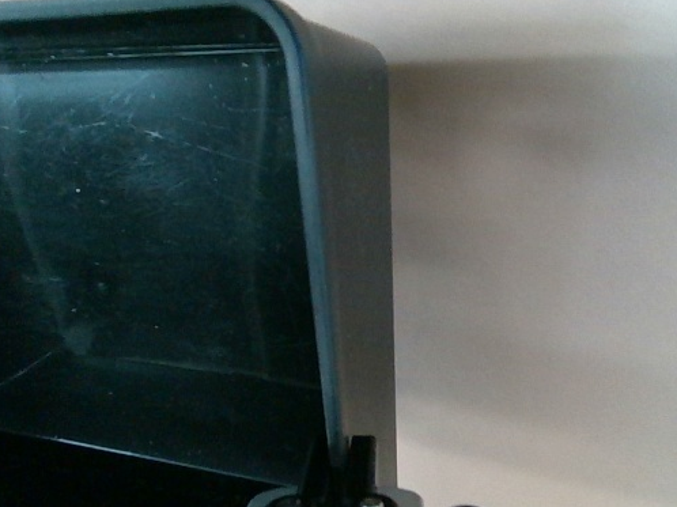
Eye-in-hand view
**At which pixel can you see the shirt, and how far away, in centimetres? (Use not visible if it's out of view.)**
not visible

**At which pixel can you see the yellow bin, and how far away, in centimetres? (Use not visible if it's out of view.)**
not visible

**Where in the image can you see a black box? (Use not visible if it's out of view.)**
(348,216)

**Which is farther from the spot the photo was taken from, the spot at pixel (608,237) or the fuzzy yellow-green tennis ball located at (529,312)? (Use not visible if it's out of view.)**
not visible

